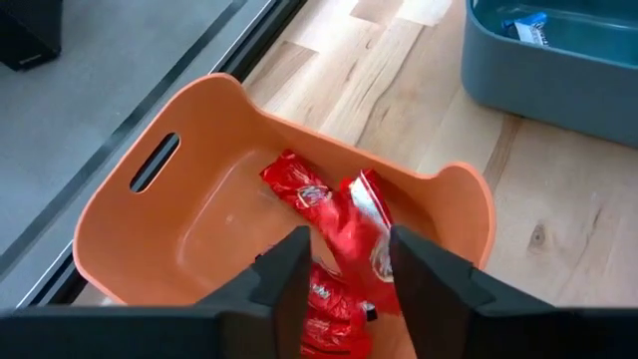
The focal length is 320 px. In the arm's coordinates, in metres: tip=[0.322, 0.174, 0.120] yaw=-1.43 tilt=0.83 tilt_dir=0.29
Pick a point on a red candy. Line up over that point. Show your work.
Red candy: at (360, 234)
Spot straight below the gripper: (364, 281)
Error right in the image ≈ 0.000 m
Error up in the image ≈ 0.026 m
Image right, in the arm's axes = (cos(yaw), sin(yaw)) = (cos(-1.43), sin(-1.43)) = (0.140, -0.990)
Image up, in the arm's axes = (-sin(yaw), cos(yaw)) = (0.990, 0.140)
Move = error right × image right + error up × image up = 0.000 × (0.140, -0.990) + 0.026 × (0.990, 0.140) = (0.026, 0.004) m
Goal = tip + move = (0.322, 0.174) + (0.026, 0.004) = (0.348, 0.178) m
Distance to move = √(0.026² + 0.004²) = 0.026 m
Lined up to begin with (within 0.02 m)? 0.026 ≥ 0.02, so no
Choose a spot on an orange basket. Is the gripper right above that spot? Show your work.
Orange basket: at (189, 208)
Spot straight below the gripper: (364, 281)
Error right in the image ≈ -0.130 m
Error up in the image ≈ 0.062 m
Image right, in the arm's axes = (cos(yaw), sin(yaw)) = (cos(-1.43), sin(-1.43)) = (0.140, -0.990)
Image up, in the arm's axes = (-sin(yaw), cos(yaw)) = (0.990, 0.140)
Move = error right × image right + error up × image up = -0.130 × (0.140, -0.990) + 0.062 × (0.990, 0.140) = (0.043, 0.137) m
Goal = tip + move = (0.322, 0.174) + (0.043, 0.137) = (0.365, 0.311) m
Distance to move = √(0.043² + 0.137²) = 0.144 m
Lined up (within 0.02 m)? 0.144 ≥ 0.02, so no
